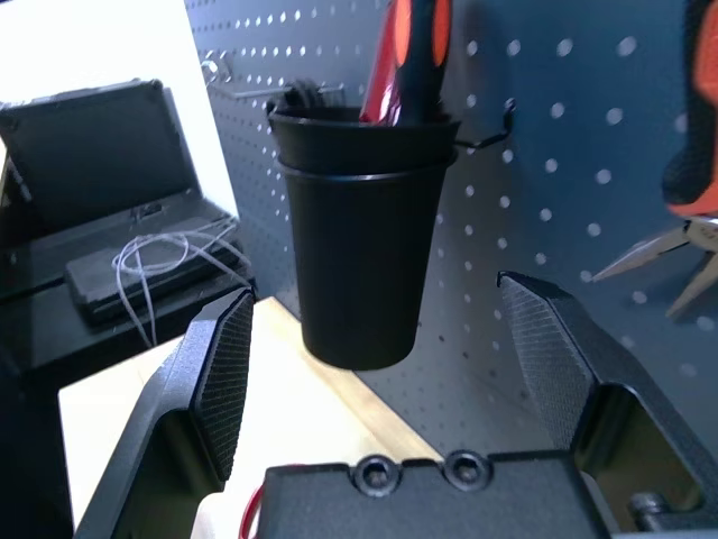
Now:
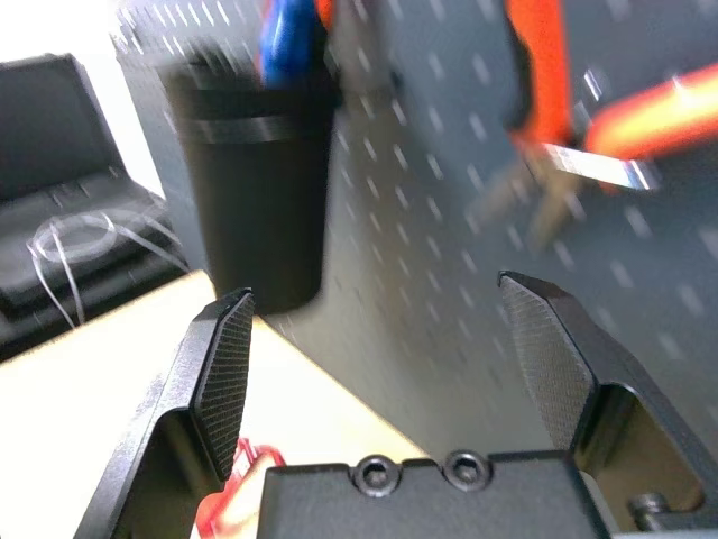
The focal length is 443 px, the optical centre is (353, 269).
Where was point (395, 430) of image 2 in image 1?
hidden
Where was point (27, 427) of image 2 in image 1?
[104, 444]
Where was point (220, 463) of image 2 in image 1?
on the gripper
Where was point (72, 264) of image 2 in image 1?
[149, 281]
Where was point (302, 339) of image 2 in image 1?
[373, 376]
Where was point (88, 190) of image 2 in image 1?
[167, 210]
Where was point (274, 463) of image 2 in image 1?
hidden
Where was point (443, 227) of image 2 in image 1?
[551, 278]
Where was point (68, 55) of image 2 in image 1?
[157, 81]
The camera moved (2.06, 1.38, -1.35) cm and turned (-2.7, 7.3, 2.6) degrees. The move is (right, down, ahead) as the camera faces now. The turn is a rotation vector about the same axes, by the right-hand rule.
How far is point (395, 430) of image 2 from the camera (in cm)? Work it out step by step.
Same point in image 1: hidden, so can't triangulate
Estimated depth ≈ 39.3 cm
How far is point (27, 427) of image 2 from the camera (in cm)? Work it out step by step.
Same point in image 1: (104, 444)
Lens distortion: small
Corrected for the turn = (104, 444) rotated by (2.7, -7.3, -2.6) degrees = (38, 447)
Disparity in y = 447 − 427 = 20 px
Pixels from centre = 447 − 269 = 178 px
Depth = (focal length × move down − pixels from centre × move ahead) ÷ disparity = (443 × 1.38 − 178 × (-1.35)) ÷ 20 = (611.34 − (-240.3)) ÷ 20 = 851.64 ÷ 20 = 42.6 cm
